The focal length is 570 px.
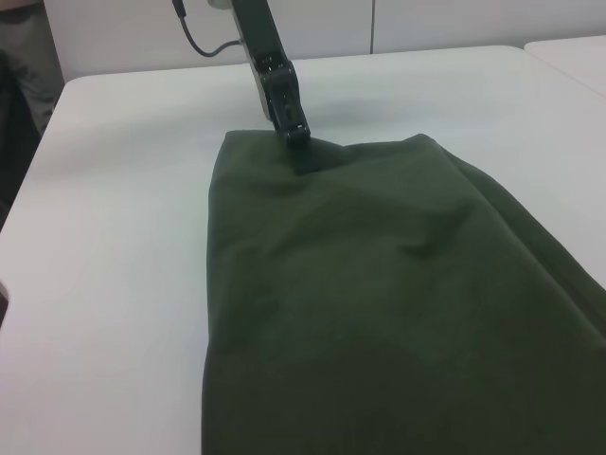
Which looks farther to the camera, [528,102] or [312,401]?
[528,102]

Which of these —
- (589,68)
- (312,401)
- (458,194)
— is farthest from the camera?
(589,68)

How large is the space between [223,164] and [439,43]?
45.7cm

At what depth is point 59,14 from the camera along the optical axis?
0.699m

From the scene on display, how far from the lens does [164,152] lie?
55.4 cm

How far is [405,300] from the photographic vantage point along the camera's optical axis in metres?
0.358

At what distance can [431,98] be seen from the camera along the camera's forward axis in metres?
0.659

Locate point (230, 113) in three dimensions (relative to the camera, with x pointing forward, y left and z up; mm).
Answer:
(634, 86, 127)

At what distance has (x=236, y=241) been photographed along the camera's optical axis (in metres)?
0.417

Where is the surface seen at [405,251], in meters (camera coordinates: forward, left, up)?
(0.399, -0.067, -0.016)

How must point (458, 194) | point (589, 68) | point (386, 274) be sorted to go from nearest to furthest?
point (386, 274), point (458, 194), point (589, 68)

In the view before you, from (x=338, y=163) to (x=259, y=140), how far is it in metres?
0.083

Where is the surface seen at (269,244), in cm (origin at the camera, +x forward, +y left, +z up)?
(41.5, 2.9, -1.1)

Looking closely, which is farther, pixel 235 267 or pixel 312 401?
pixel 235 267

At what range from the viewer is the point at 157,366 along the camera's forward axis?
0.324m

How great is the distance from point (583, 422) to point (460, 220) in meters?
0.178

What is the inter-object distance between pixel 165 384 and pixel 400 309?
14.4cm

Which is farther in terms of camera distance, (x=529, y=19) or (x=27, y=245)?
(x=529, y=19)

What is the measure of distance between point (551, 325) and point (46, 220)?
37.2 centimetres

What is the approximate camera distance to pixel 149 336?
0.345 m

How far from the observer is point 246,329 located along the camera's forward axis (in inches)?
13.36

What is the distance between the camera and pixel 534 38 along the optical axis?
2.777 ft

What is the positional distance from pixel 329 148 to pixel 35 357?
0.305m
